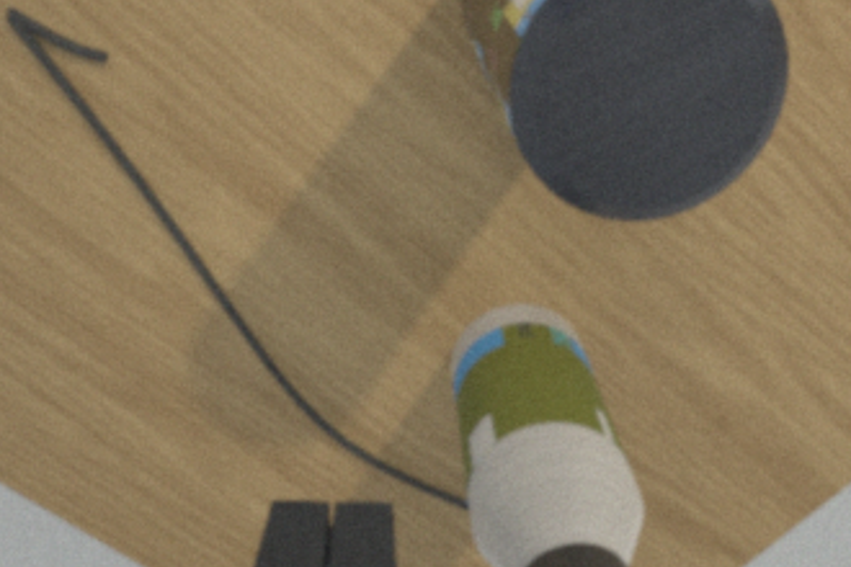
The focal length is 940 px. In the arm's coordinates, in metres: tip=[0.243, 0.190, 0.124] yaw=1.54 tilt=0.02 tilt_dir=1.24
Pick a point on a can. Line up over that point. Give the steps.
Can: pixel (625, 60)
Going straight down, the gripper lands at: (360, 186)
Offset right in the image ≈ 0.052 m
Offset up in the image ≈ 0.069 m
Image right, in the arm's axes = (cos(yaw), sin(yaw)) = (cos(1.54), sin(1.54)) = (0.031, 1.000)
Image up, in the arm's axes = (-sin(yaw), cos(yaw)) = (-1.000, 0.031)
Move = offset right * image right + offset up * image up = 0.052 * (0.031, 1.000) + 0.069 * (-1.000, 0.031) = (-0.067, 0.054) m
Target = tip + move = (0.243, 0.190) + (-0.067, 0.054) = (0.176, 0.244) m
Length of the move = sqrt((-0.067)^2 + 0.054^2) = 0.086 m
Lined up before moving (within 0.02 m)? 0.086 >= 0.02, so no
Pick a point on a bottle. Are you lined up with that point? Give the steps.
Bottle: pixel (547, 483)
Going straight down, the gripper lands at: (360, 186)
Offset right in the image ≈ 0.054 m
Offset up in the image ≈ -0.049 m
Image right, in the arm's axes = (cos(yaw), sin(yaw)) = (cos(1.54), sin(1.54)) = (0.031, 1.000)
Image up, in the arm's axes = (-sin(yaw), cos(yaw)) = (-1.000, 0.031)
Move = offset right * image right + offset up * image up = 0.054 * (0.031, 1.000) + (-0.049) * (-1.000, 0.031) = (0.051, 0.052) m
Target = tip + move = (0.243, 0.190) + (0.051, 0.052) = (0.294, 0.242) m
Length of the move = sqrt(0.051^2 + 0.052^2) = 0.073 m
Lined up (within 0.02 m)? 0.073 >= 0.02, so no
